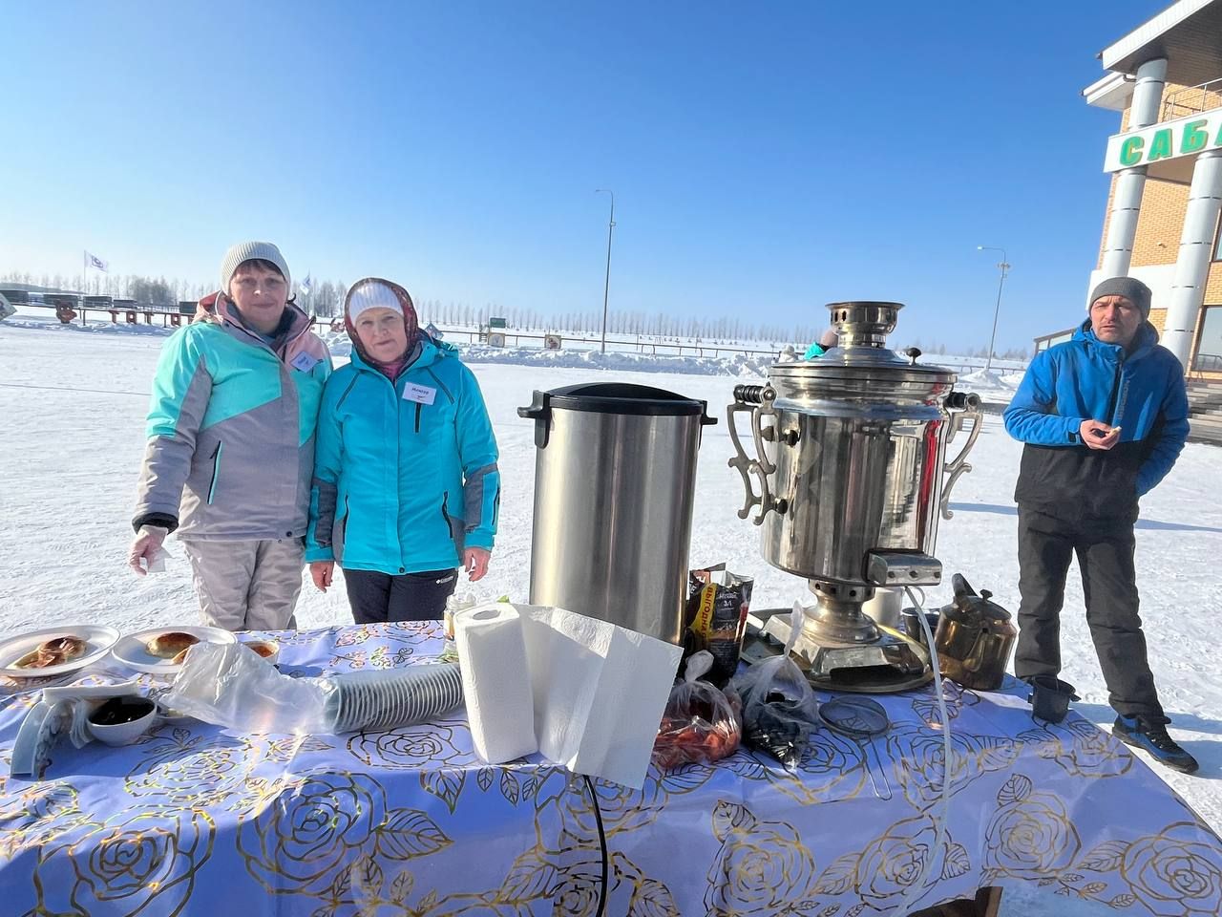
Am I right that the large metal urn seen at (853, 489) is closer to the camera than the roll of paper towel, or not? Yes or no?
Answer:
no
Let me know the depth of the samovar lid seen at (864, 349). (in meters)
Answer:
The depth is 1.41 metres.
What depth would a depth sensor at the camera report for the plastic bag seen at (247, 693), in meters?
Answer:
Roughly 1.26 metres from the viewpoint.
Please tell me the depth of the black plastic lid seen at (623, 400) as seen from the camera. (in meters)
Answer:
I'd say 1.32 metres.
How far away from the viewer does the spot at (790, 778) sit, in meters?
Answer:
Estimated at 1.19 metres.
